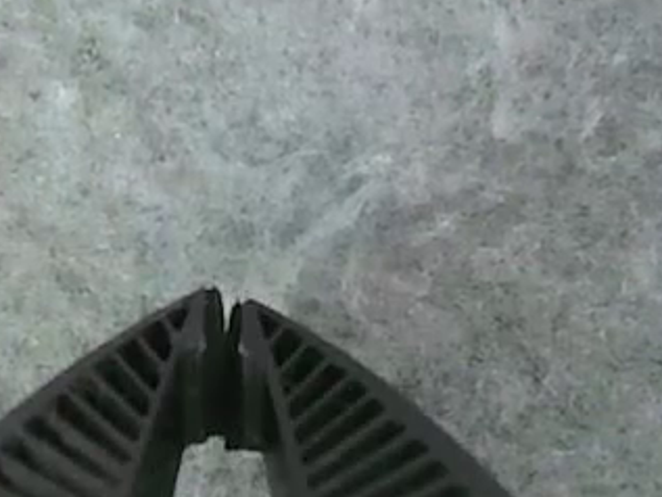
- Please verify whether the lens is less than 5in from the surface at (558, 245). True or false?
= false
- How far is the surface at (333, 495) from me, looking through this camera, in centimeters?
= 9.6
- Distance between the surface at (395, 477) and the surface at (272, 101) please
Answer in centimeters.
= 9.2
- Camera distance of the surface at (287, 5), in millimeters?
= 175
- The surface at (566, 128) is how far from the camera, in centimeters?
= 18.1
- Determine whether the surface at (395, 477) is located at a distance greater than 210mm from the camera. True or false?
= false
